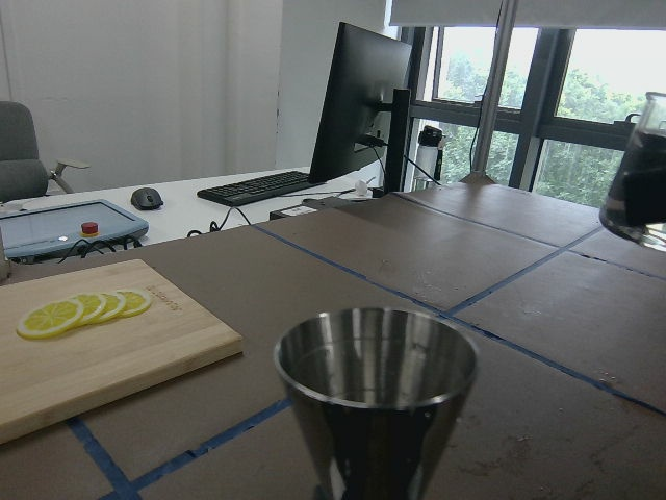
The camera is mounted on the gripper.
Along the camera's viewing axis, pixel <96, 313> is 47.4 centimetres out.
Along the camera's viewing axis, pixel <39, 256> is 85.8 centimetres out.
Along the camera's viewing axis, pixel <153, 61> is 255.0 centimetres out.
